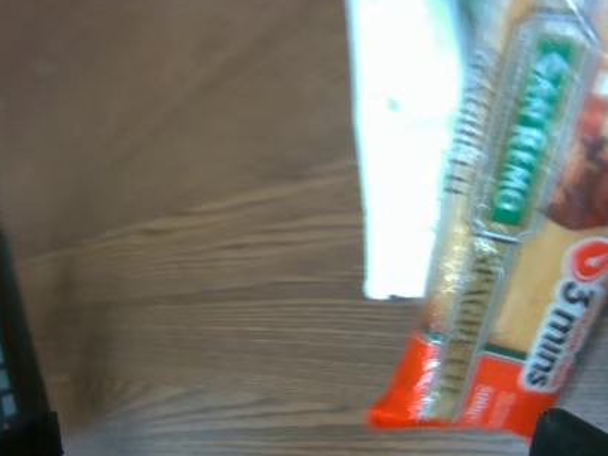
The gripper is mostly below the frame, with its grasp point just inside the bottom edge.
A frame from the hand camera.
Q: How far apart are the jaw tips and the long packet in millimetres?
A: The long packet sits 156 mm from the gripper's fingertips.
